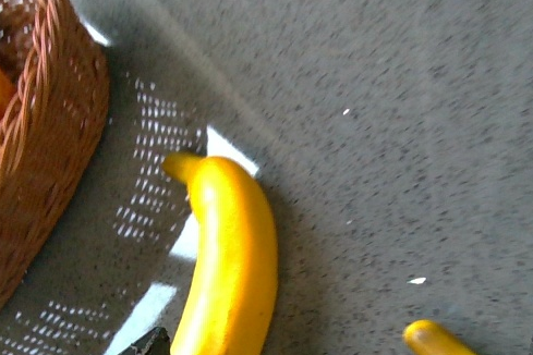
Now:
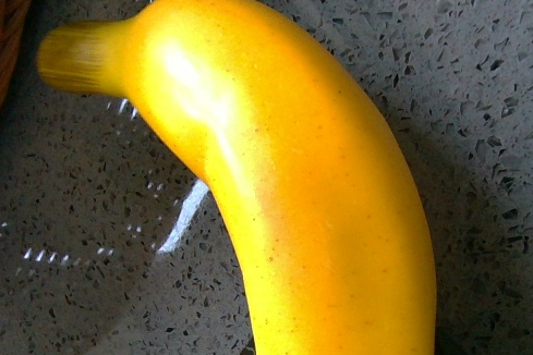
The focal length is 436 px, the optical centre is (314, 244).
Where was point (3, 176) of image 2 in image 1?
[56, 250]
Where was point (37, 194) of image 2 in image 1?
[76, 259]
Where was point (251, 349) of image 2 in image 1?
on the gripper
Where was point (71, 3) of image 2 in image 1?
[110, 164]
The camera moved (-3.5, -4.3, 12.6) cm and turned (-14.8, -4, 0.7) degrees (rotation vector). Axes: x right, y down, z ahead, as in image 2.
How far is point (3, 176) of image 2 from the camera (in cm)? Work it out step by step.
In image 1: (56, 250)
Lens distortion: small
Corrected for the turn = (56, 250) rotated by (14.8, 4, -0.7) degrees = (88, 140)
Disparity in x = 88 − 3 = 85 px
Pixels from centre = 88 − 314 = -226 px
Depth = (focal length × move right − pixels from centre × move ahead) / disparity = (436 × (-3.5) − (-226) × 12.6) / 85 = (-1526 − (-2847.6)) / 85 = 1321.6 / 85 = 15.5 cm
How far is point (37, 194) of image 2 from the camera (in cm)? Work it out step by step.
In image 1: (76, 259)
Lens distortion: small
Corrected for the turn = (76, 259) rotated by (14.8, 4, -0.7) degrees = (109, 149)
Disparity in x = 109 − 37 = 72 px
Pixels from centre = 109 − 314 = -205 px
Depth = (focal length × move right − pixels from centre × move ahead) / disparity = (436 × (-3.5) − (-205) × 12.6) / 72 = (-1526 − (-2583)) / 72 = 1057 / 72 = 14.7 cm
